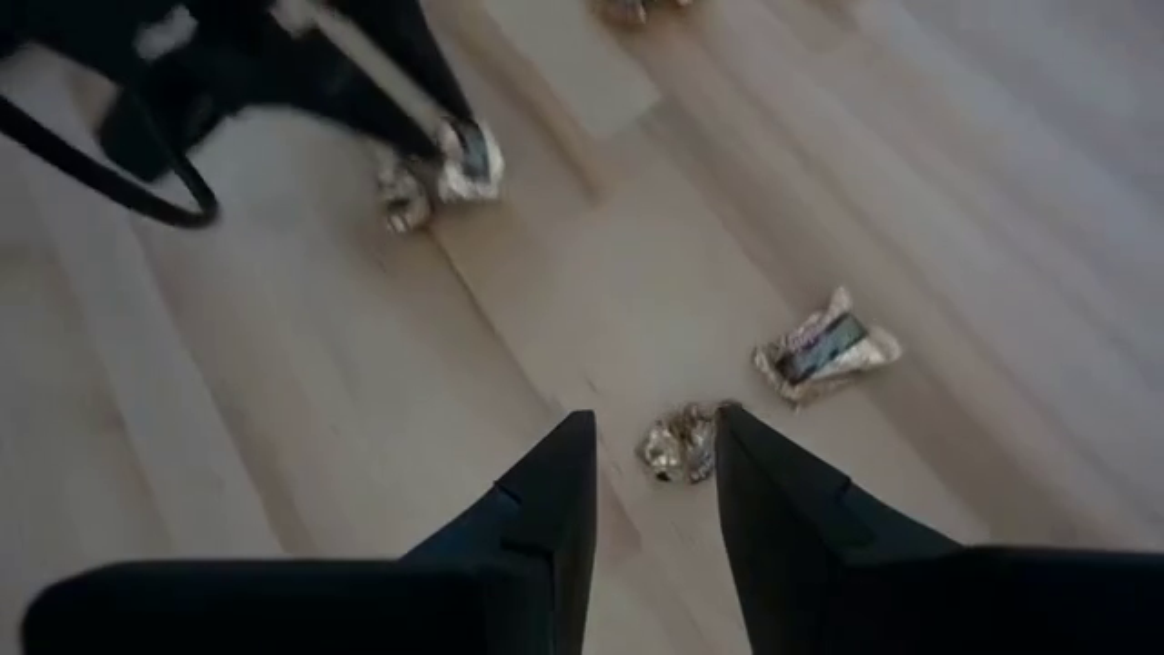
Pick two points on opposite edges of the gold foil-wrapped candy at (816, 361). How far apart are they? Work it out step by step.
Physical size: about 4.4 cm
Opposite edges: (777, 390), (865, 325)
Size in pixels = sqrt((865 - 777)^2 + (390 - 325)^2) = 109 px
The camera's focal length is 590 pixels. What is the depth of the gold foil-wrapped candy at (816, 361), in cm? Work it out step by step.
Distance from the camera = focal length * physical size / size in pixels = 590 * 4.4 / 109 = 23.8 cm
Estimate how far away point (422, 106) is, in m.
0.297
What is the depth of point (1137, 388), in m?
0.228
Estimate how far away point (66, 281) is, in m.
0.327
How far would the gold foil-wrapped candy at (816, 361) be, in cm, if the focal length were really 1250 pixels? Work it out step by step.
Distance from the camera = focal length * physical size / size in pixels = 1250 * 4.4 / 109 = 50.5 cm
